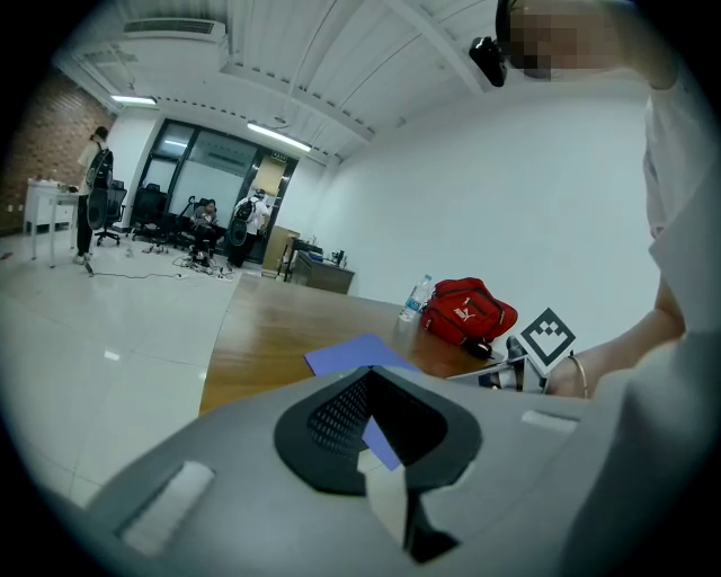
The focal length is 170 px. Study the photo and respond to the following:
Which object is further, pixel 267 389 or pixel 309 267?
pixel 309 267

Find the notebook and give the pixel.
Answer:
[349, 354]

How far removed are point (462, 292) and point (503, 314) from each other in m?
0.202

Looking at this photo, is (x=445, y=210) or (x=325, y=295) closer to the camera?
(x=325, y=295)

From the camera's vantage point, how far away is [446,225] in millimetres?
1035

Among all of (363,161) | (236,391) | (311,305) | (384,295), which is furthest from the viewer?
(363,161)

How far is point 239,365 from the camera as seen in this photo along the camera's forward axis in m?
0.183

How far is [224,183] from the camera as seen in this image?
8.581ft

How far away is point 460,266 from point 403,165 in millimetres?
1261

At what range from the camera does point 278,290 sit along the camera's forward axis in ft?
1.670

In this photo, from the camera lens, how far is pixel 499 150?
0.754 metres

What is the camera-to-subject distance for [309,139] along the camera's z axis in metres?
2.731

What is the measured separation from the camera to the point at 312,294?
592 millimetres

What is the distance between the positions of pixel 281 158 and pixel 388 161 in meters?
2.807

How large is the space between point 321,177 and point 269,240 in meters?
1.748

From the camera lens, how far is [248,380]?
169 millimetres

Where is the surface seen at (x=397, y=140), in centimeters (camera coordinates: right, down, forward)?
(39.2, -176.7, 165.8)

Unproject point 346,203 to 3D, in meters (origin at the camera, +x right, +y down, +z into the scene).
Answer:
(-0.261, -1.209, 2.310)
